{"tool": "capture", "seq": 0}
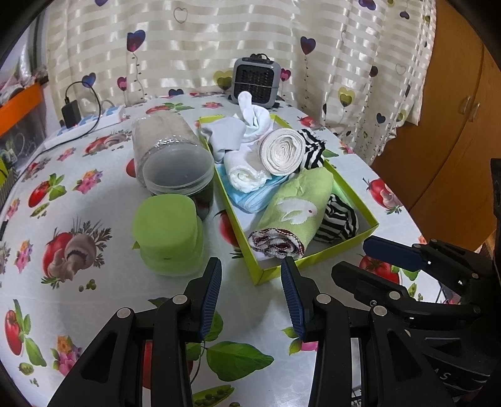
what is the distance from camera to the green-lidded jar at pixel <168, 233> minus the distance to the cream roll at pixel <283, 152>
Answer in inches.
-2.2

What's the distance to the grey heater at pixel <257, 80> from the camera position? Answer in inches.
15.4

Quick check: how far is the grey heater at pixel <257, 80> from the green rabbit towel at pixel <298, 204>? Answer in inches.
15.2

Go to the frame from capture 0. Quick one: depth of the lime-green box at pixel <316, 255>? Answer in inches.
6.2

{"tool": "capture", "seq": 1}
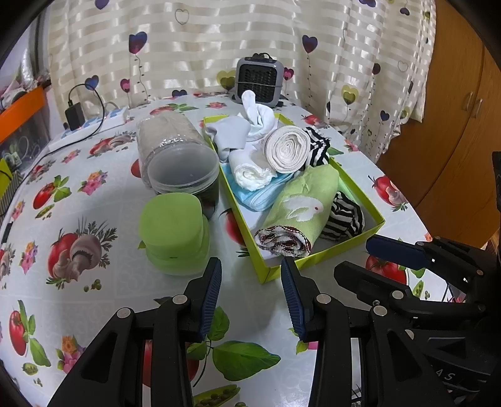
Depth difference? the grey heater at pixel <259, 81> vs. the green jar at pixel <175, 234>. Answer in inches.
10.7

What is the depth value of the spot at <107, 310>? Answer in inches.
4.9

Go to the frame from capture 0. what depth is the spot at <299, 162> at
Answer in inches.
7.1

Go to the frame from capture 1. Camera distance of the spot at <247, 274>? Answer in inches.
6.7

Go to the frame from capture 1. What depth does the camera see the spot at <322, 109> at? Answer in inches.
21.2

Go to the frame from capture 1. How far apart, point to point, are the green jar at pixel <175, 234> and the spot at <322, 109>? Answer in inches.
24.3

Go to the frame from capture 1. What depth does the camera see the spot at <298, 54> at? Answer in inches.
18.0

